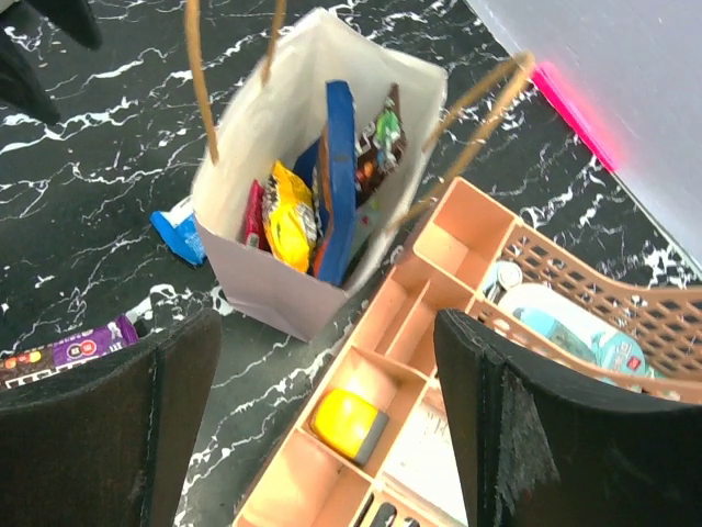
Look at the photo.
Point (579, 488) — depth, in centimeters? From where the picture was taken, point (579, 488) is about 6.5 cm away.
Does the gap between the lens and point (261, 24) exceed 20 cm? yes
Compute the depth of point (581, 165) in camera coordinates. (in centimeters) The camera sees point (581, 165) at a depth of 51.5 cm.
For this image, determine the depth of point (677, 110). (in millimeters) The camera is separated from point (677, 110) by 450 mm.
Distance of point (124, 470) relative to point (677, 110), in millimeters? The 3D distance between point (677, 110) and point (124, 470) comes to 572 mm.
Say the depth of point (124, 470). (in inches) Point (124, 470) sits 3.3 in from the camera.
